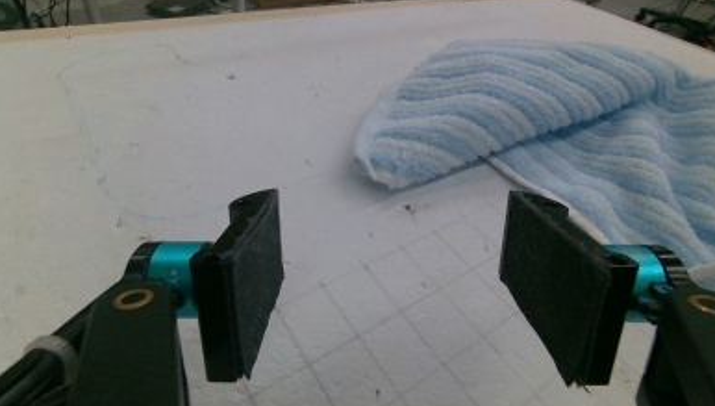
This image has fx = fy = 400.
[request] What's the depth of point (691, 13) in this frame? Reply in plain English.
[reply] In this image, the depth of point (691, 13) is roughly 2889 mm.
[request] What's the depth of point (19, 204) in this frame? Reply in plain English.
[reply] In this image, the depth of point (19, 204) is roughly 163 mm.
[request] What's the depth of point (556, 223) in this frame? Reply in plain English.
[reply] In this image, the depth of point (556, 223) is roughly 83 mm.
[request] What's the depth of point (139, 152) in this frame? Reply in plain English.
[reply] In this image, the depth of point (139, 152) is roughly 197 mm.
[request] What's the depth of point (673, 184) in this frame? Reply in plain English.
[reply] In this image, the depth of point (673, 184) is roughly 213 mm.
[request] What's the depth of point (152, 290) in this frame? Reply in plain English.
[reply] In this image, the depth of point (152, 290) is roughly 67 mm.
